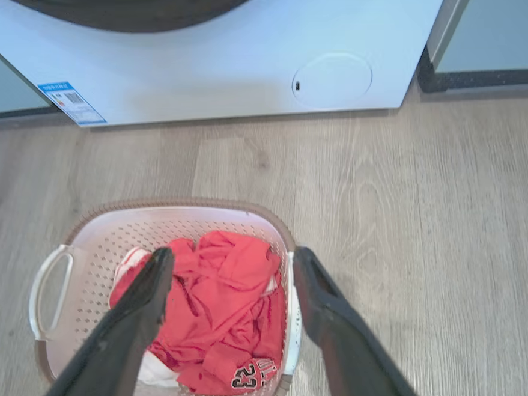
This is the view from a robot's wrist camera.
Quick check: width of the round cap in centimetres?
11.0 cm
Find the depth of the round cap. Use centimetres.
42.5 cm
